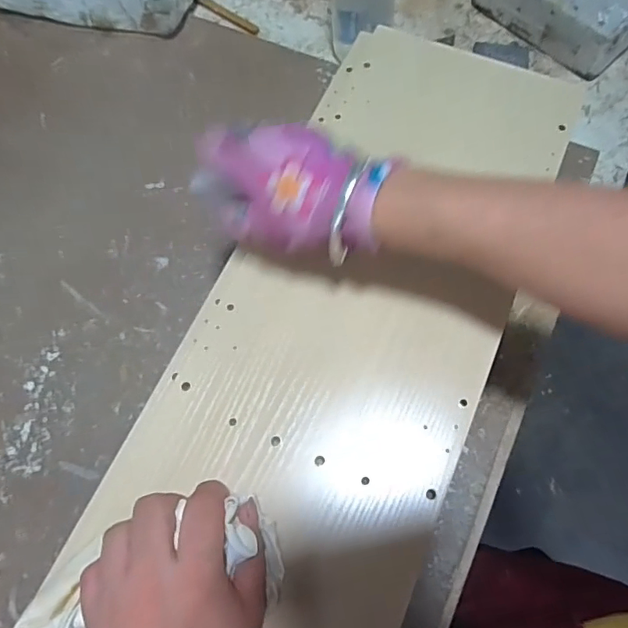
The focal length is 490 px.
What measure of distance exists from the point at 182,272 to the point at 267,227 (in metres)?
0.251

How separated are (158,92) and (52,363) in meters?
0.368

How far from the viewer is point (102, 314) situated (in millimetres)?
524

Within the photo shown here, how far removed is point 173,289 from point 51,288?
0.126 metres

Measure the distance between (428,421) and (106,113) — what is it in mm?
565

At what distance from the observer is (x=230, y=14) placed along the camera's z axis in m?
0.714

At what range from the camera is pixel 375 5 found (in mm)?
573

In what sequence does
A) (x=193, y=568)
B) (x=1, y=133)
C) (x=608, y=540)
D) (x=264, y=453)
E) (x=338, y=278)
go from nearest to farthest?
(x=193, y=568), (x=264, y=453), (x=338, y=278), (x=1, y=133), (x=608, y=540)

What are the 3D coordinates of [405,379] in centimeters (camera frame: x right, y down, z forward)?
(6.4, 4.6, 33.1)

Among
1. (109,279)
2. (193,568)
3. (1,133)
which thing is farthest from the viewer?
(1,133)

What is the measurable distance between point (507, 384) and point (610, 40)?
0.446 meters

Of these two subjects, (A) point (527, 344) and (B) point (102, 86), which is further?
(B) point (102, 86)

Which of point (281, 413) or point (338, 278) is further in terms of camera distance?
point (338, 278)

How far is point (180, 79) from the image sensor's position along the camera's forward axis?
2.165ft

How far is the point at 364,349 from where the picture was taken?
0.341 meters

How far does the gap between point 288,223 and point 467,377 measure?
0.520 ft

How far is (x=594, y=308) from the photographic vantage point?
0.804 feet

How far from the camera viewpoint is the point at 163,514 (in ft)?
0.872

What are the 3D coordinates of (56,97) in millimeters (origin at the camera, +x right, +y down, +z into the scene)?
(-317, -268, 654)

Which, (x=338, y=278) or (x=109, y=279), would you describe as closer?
(x=338, y=278)

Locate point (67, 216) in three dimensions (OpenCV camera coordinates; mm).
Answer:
(-272, -107, 578)

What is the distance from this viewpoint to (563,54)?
0.624 m

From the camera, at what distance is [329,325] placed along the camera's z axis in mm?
351
